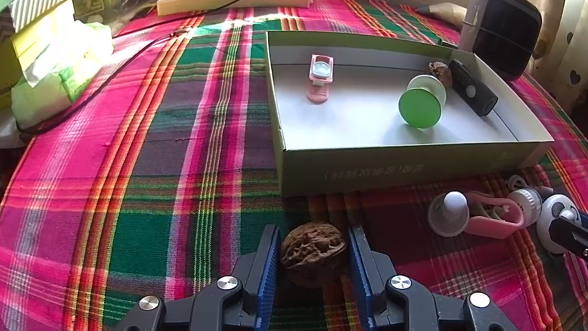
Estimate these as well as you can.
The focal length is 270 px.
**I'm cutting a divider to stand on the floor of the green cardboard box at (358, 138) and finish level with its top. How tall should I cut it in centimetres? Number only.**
3.6

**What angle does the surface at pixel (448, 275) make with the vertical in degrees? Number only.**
90

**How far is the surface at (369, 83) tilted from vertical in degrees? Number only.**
89

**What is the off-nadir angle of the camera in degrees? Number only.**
40

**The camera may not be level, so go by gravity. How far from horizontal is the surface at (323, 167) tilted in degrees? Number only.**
89

